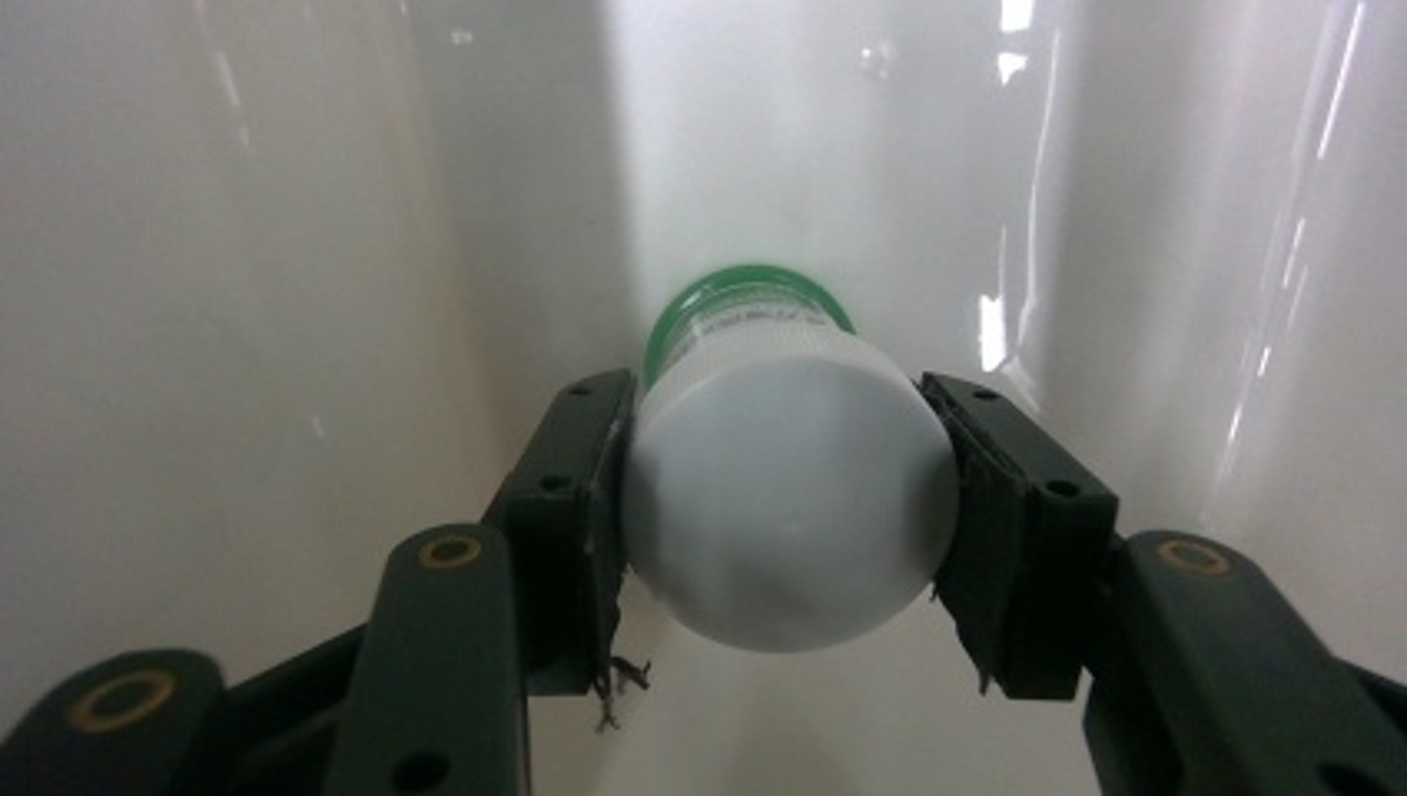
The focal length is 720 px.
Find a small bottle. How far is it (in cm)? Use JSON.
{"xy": [788, 505], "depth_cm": 8.4}
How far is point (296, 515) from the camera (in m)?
0.151
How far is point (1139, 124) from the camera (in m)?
0.120
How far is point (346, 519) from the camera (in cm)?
15.1
